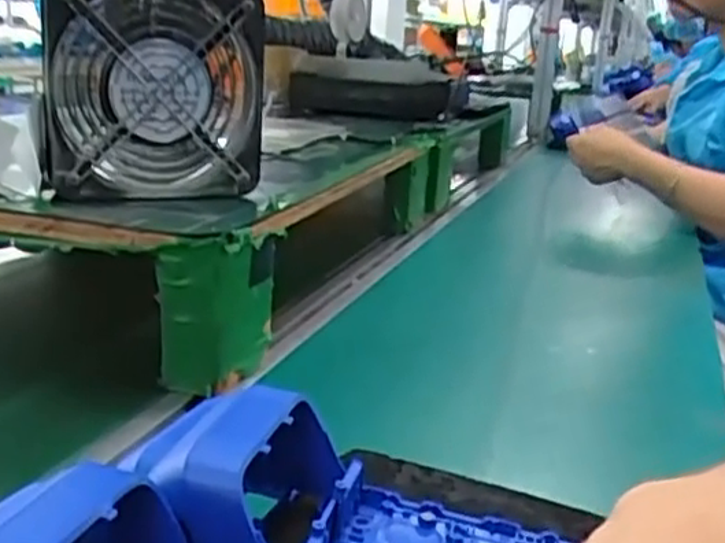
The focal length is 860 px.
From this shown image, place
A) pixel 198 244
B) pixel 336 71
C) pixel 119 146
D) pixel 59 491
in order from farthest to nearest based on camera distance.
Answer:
pixel 336 71, pixel 119 146, pixel 198 244, pixel 59 491

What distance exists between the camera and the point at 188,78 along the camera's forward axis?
2.004 ft

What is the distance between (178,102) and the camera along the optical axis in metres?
0.609

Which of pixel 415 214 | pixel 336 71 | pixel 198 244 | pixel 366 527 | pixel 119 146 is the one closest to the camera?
pixel 366 527

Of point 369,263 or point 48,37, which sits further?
point 369,263

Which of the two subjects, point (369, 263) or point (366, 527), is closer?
point (366, 527)

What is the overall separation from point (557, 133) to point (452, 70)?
0.366 metres

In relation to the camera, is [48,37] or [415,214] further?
[415,214]

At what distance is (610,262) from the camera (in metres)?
1.065

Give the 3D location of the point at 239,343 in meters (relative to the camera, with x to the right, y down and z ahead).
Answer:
(-0.082, 0.048, 0.571)

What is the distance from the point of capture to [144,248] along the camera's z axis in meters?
0.524

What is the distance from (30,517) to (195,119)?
0.405 m

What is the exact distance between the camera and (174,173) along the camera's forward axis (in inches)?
24.67

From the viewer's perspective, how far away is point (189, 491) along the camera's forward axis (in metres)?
0.293

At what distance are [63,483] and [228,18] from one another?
0.422 metres

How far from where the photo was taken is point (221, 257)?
520 millimetres

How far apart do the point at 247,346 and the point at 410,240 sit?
1.482 feet

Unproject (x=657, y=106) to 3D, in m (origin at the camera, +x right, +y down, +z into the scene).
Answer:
(0.879, -0.493, 2.606)

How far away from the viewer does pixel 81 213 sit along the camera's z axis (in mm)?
545

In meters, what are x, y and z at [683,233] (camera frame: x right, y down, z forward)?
(0.430, -0.051, 1.171)

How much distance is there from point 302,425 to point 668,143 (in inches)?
43.92

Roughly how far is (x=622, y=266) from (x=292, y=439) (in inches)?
30.77

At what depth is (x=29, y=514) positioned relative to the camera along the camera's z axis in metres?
0.251
